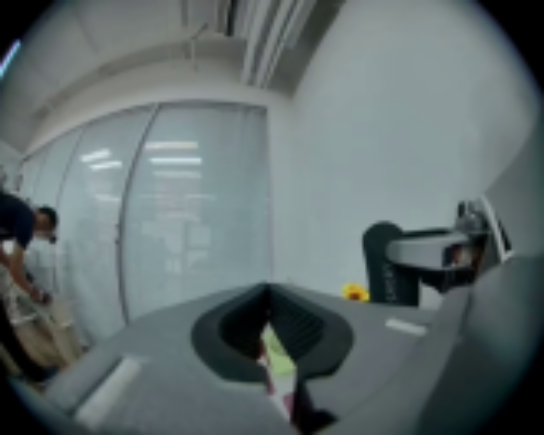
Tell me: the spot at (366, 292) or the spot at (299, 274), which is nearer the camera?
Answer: The spot at (366, 292).
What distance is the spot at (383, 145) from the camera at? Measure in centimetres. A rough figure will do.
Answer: 40 centimeters.
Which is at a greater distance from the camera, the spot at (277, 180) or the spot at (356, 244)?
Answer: The spot at (277, 180).
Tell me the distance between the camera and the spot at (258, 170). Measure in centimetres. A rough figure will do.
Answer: 93 centimeters.
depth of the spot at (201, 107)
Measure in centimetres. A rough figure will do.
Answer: 91 centimeters.
